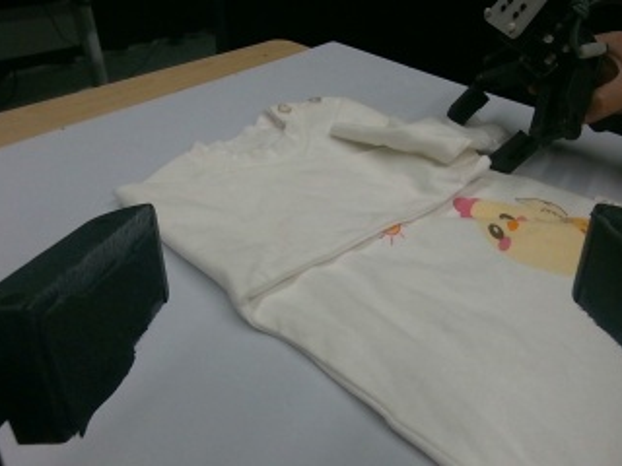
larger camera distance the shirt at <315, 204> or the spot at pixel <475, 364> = The shirt at <315, 204>.
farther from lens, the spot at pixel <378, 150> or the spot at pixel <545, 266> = The spot at pixel <378, 150>.
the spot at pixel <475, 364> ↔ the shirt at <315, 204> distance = 147mm.
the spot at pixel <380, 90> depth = 482mm.
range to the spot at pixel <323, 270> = 249mm.
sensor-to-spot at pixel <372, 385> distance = 194mm.
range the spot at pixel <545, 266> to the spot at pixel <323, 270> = 149mm.
